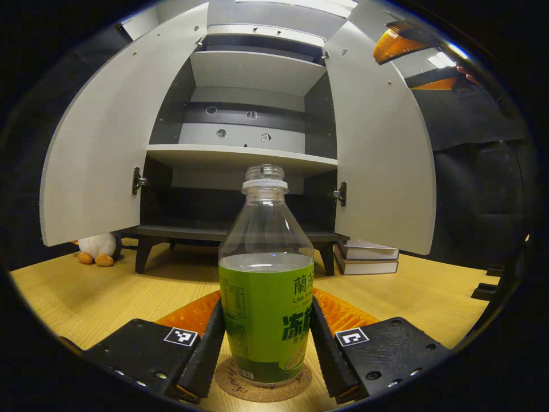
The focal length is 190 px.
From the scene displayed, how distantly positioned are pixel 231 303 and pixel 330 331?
5.9cm

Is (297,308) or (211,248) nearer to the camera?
(297,308)

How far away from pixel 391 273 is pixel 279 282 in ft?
1.65

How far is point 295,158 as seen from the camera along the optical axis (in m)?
0.39

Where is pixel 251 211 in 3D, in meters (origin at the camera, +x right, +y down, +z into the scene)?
(-0.013, 0.004, 0.106)

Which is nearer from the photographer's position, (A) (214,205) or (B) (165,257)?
(B) (165,257)

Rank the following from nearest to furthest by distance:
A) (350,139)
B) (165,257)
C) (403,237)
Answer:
(403,237), (350,139), (165,257)

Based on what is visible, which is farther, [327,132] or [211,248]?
[211,248]

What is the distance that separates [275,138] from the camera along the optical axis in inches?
25.27

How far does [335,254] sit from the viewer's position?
53.3 cm

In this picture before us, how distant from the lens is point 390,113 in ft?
0.78

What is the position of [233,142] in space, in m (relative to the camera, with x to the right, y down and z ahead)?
(-0.147, -0.257, 0.607)

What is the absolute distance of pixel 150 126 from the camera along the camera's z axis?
11.39 inches

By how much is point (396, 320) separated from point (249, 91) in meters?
0.82

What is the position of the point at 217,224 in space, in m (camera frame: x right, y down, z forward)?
(-0.156, 0.056, 0.483)

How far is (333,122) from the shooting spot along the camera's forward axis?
44.5 cm

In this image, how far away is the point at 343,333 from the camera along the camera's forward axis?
6.5cm

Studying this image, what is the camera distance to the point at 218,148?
34.4cm

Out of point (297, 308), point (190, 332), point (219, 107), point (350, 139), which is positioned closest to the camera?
point (190, 332)

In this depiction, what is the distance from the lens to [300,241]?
0.10 metres

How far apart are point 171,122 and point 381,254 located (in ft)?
2.47

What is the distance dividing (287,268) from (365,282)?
1.324ft

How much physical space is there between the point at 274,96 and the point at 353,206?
1.967 ft
